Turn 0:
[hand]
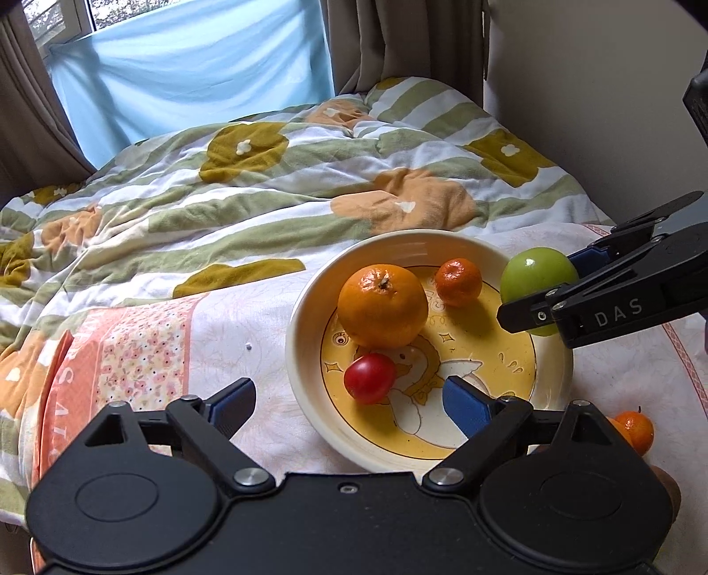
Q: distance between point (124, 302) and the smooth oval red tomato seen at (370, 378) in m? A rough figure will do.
0.60 metres.
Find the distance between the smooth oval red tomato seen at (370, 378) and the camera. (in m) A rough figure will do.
0.20 metres.
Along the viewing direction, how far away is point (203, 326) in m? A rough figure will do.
0.28 metres.
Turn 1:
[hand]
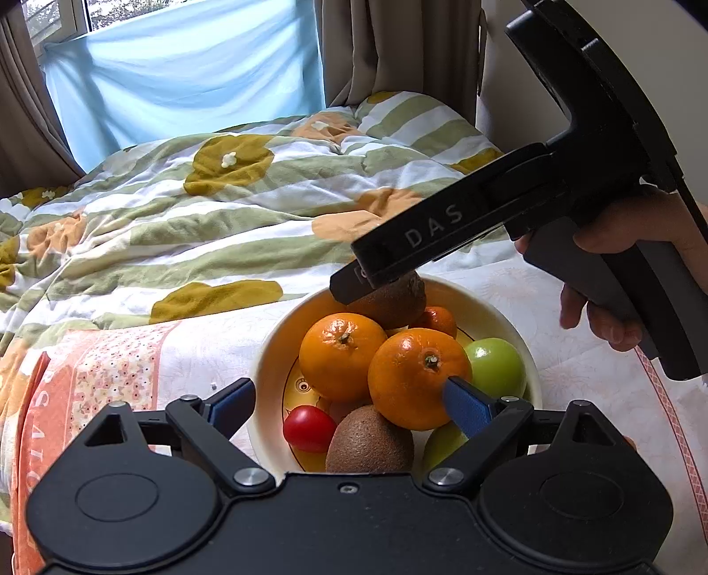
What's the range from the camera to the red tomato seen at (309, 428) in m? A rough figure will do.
0.20 metres.
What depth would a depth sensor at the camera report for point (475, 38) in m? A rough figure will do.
0.87 metres.
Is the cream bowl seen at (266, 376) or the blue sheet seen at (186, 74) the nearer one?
The cream bowl.
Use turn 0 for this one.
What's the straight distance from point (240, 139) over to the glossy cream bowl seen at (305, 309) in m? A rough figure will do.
0.77 metres.
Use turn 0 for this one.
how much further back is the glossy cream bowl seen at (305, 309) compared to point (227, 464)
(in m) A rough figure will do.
0.17 metres.
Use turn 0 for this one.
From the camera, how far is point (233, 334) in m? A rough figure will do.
0.27 metres.
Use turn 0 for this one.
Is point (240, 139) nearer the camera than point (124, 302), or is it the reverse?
Point (124, 302).
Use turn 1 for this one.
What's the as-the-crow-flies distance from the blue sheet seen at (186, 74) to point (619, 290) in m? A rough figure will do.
1.48 metres.
